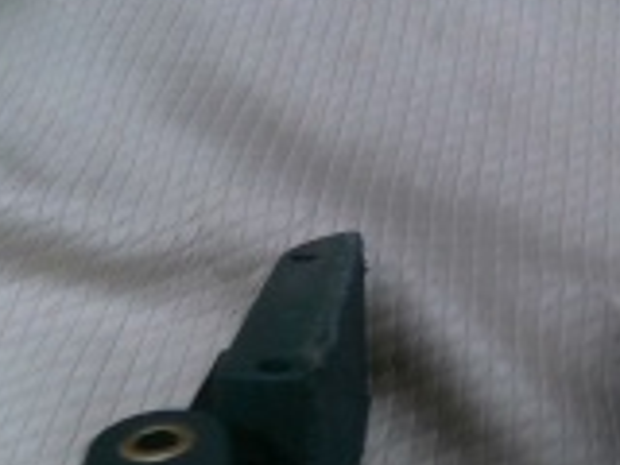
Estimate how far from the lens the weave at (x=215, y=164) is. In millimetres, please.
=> approx. 132 mm
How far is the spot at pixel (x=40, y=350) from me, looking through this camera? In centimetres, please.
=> approx. 12.0 cm
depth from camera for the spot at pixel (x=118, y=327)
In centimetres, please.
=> approx. 12.0 cm
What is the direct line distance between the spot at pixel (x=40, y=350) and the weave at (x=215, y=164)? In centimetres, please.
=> approx. 3.6 cm
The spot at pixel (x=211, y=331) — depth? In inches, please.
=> approx. 4.6 in
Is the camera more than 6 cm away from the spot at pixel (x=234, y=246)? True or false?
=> true
